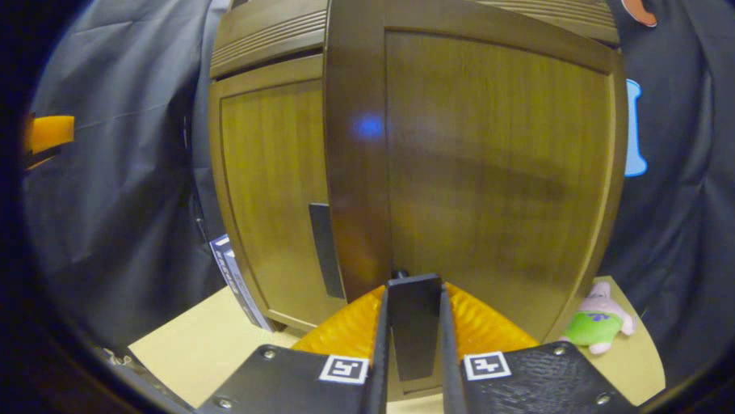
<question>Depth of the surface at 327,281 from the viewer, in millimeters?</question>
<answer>About 328 mm</answer>
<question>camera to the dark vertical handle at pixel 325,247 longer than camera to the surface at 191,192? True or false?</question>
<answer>False</answer>
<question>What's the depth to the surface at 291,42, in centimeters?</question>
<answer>About 24.6 cm</answer>
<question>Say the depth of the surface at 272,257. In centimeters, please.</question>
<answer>About 38.2 cm</answer>
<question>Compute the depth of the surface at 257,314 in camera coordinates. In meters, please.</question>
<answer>About 0.508 m</answer>
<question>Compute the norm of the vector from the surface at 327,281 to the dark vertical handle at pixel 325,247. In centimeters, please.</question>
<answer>About 6.1 cm</answer>
